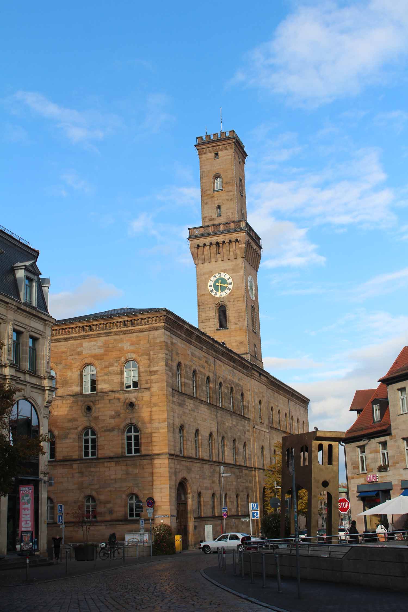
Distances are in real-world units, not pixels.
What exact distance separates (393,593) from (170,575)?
11.8 metres

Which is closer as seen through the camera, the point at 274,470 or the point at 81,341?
the point at 81,341

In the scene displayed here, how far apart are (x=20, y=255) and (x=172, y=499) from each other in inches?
743

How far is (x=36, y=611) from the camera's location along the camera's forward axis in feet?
54.9

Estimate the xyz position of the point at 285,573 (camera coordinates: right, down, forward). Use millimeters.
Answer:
(2811, 9221, 25094)

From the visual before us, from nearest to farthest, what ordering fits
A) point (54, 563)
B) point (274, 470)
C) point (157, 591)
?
point (157, 591)
point (54, 563)
point (274, 470)

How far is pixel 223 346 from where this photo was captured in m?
62.7

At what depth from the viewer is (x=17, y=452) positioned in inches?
1106

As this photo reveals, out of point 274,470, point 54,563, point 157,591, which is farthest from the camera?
point 274,470

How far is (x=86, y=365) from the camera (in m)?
52.6

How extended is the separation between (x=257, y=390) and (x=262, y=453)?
6147 millimetres

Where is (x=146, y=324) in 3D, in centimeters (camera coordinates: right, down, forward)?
(-406, 134, 5138)

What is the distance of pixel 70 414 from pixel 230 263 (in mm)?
32661

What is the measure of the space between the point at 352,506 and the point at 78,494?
18457mm

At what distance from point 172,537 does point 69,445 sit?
10.1 meters

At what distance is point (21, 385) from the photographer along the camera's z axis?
127 ft

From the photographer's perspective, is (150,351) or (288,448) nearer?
(288,448)

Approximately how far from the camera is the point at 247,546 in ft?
92.6

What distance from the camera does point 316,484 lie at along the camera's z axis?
2708 centimetres

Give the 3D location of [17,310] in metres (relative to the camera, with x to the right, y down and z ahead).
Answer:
(-9.97, 0.25, 38.94)

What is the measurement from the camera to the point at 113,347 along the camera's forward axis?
51938mm

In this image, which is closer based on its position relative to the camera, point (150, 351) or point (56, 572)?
point (56, 572)

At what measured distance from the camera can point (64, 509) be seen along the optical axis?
1997 inches
